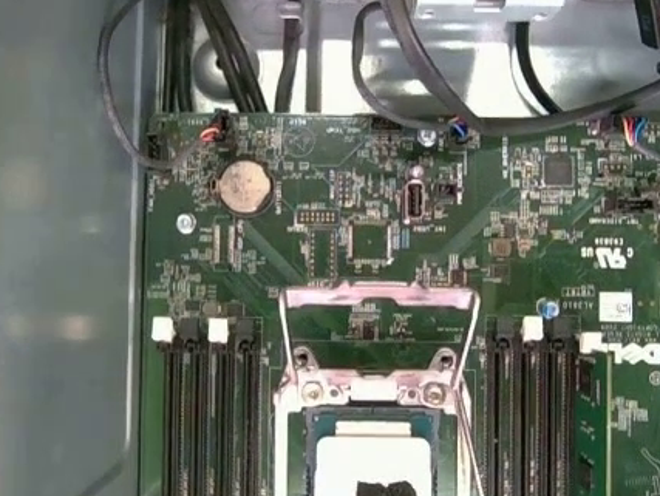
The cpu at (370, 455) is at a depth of 23 cm.
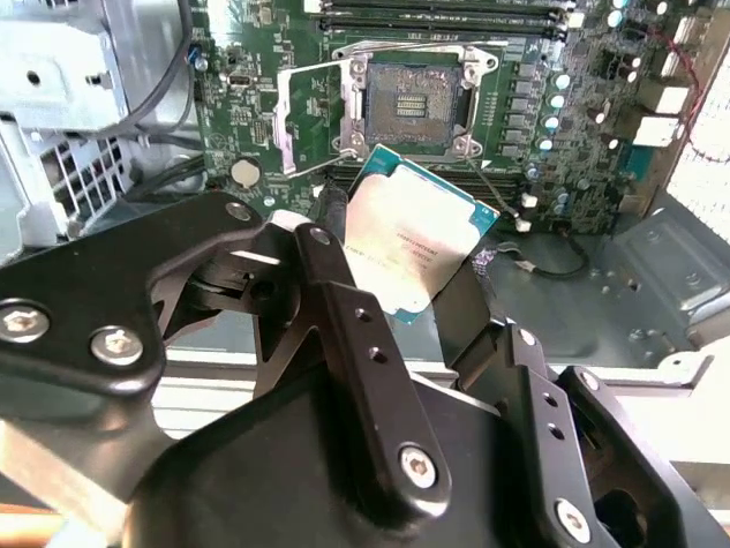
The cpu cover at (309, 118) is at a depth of 30 cm.
